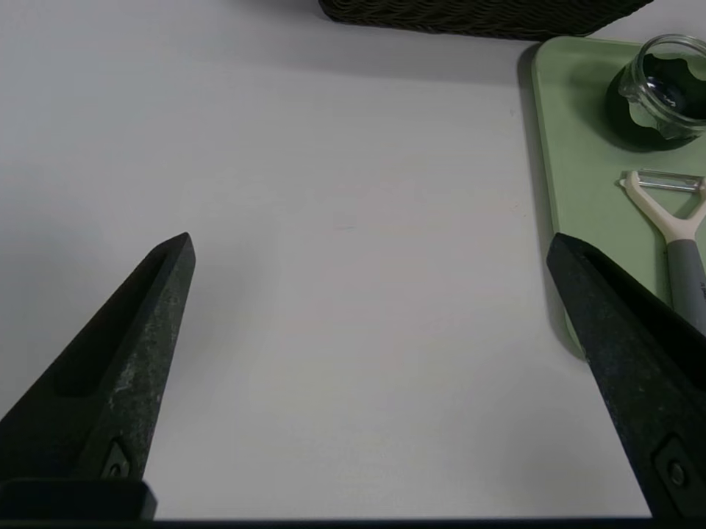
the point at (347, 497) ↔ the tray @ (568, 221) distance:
24.4 cm.
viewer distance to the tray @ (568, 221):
35.2 cm.
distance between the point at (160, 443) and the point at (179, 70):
26.1 cm.
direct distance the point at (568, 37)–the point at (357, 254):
25.9 cm.
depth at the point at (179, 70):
34.6 cm.
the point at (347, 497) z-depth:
27.6 cm.
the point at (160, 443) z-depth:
26.9 cm.
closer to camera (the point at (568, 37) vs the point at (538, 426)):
The point at (538, 426).
